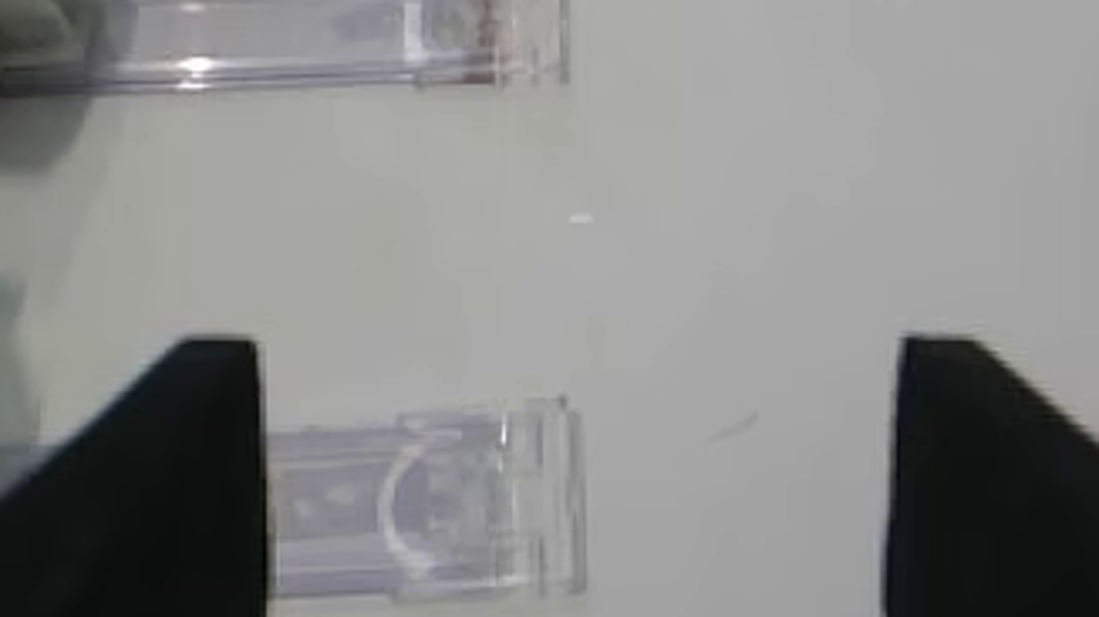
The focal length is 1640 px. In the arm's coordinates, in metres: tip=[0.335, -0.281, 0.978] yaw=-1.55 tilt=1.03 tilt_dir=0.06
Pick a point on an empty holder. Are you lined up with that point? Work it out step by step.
Empty holder: at (419, 504)
Where the gripper would land, going straight down: below the picture
Error right in the picture ≈ -0.037 m
Error up in the picture ≈ 0.082 m
Picture right, in the arm's axes = (cos(yaw), sin(yaw)) = (cos(-1.55), sin(-1.55)) = (0.021, -1.000)
Picture up, in the arm's axes = (-sin(yaw), cos(yaw)) = (1.000, 0.021)
Move = error right × picture right + error up × picture up = -0.037 × (0.021, -1.000) + 0.082 × (1.000, 0.021) = (0.081, 0.039) m
New position = tip + move = (0.335, -0.281) + (0.081, 0.039) = (0.416, -0.242) m
Distance to move = √(0.081² + 0.039²) = 0.090 m
Lined up (within 0.02 m)? 0.090 ≥ 0.02, so no
